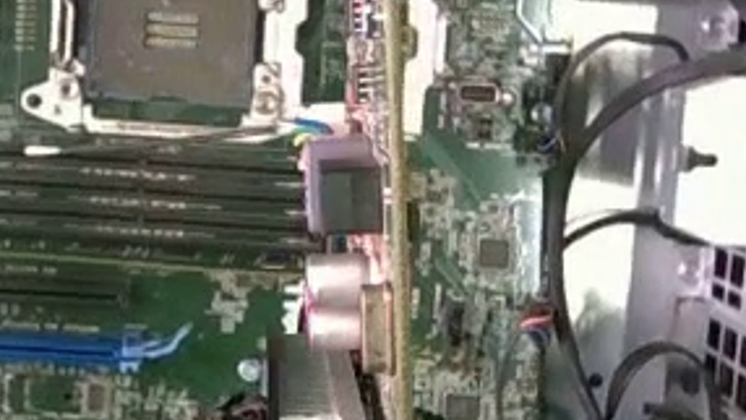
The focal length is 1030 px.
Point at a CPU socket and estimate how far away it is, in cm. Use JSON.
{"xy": [173, 14], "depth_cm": 36.1}
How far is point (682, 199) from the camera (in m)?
0.29
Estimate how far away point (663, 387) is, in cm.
37.7
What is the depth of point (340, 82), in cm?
36.6
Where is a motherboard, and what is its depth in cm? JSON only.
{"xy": [45, 79], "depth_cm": 36.3}
